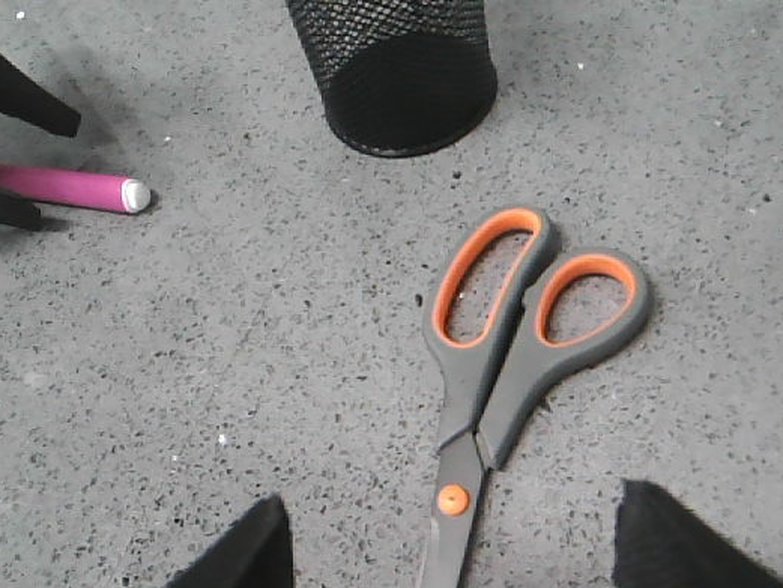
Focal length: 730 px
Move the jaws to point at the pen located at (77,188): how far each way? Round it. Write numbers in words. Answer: Left seventeen centimetres, up two centimetres
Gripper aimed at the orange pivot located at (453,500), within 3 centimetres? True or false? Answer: False
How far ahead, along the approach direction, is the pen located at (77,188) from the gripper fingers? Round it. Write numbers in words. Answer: Twenty-four centimetres
